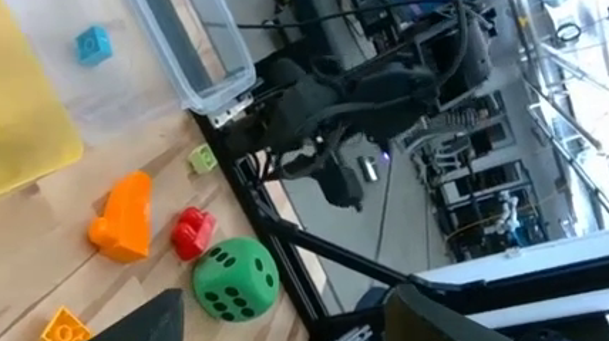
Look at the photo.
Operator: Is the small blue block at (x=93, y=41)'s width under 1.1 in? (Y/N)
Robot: N.
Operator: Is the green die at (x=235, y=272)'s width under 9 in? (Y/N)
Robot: Y.
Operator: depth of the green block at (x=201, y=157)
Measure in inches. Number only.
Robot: 25.7
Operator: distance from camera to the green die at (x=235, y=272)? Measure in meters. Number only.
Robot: 0.530
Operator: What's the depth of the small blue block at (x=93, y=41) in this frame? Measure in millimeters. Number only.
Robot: 518
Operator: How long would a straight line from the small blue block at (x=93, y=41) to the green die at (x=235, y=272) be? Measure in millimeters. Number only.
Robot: 306
